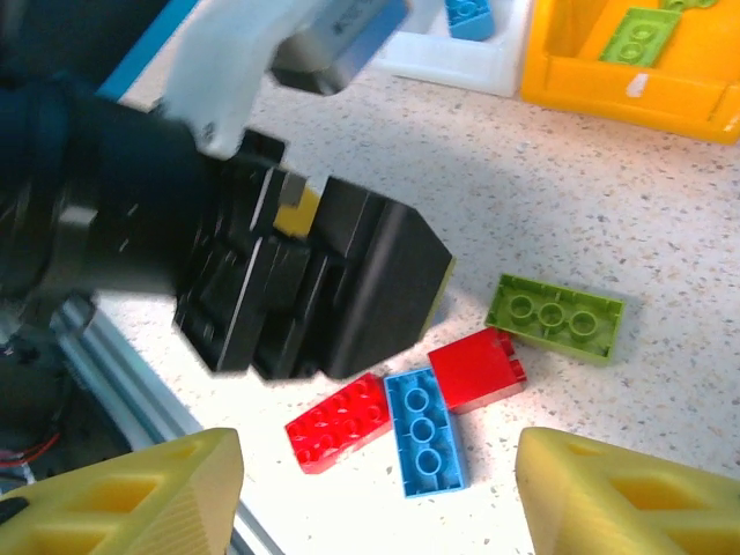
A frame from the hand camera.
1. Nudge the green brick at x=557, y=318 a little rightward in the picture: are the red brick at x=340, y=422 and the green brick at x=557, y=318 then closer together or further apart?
further apart
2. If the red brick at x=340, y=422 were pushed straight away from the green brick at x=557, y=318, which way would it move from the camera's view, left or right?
left
